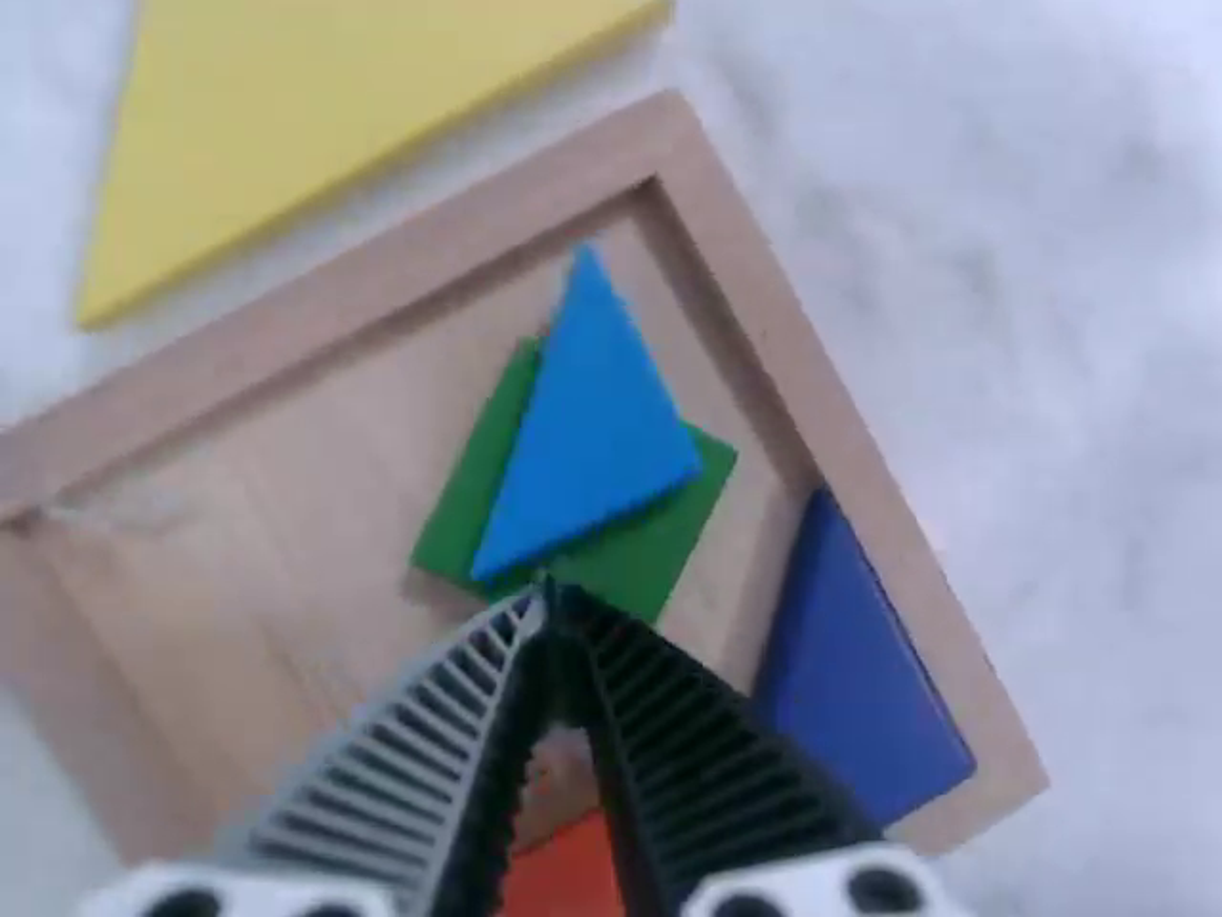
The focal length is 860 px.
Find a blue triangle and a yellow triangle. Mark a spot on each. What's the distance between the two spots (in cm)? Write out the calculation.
Blue triangle: at (604, 444), depth ≈ 12.1 cm
Yellow triangle: at (260, 104), depth ≈ 11.6 cm
Gap across the image ≈ 6.5 cm
Depth gap = 12.1 − 11.6 = 0.5 cm
Total distance = √(gap across the image² + depth gap²) = √(6.5² + 0.5²) = 6.5 cm
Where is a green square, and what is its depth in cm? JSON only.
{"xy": [631, 562], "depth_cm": 12.6}
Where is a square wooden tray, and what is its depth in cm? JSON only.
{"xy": [214, 514], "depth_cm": 12.2}
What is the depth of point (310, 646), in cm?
12.5
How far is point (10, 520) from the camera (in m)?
0.117
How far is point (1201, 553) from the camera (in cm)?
14.3
